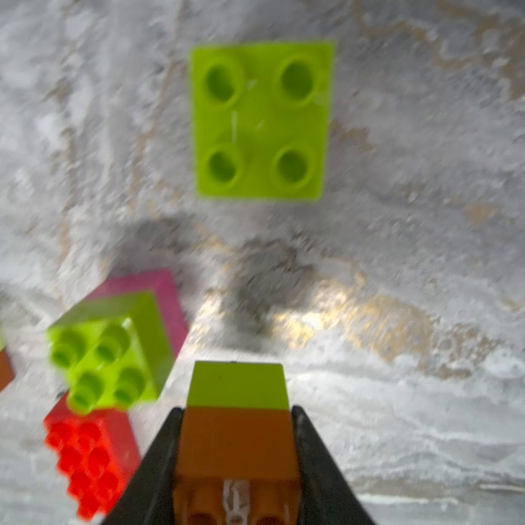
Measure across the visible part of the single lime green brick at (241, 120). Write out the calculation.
True span ≈ 3.1 cm
Opposite edges: (192, 120), (328, 120)
Span in the image = 328 − 192 = 136 px
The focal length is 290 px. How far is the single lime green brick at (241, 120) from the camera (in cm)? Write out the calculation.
Depth = focal length × true span ÷ span in the image = 290 × 3.1 ÷ 136 = 6.6 cm
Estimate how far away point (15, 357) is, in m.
0.153
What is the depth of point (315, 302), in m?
0.123
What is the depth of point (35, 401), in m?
0.162
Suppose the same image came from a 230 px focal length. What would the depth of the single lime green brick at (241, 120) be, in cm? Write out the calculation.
Depth = focal length × true span ÷ span in the image = 230 × 3.1 ÷ 136 = 5.2 cm
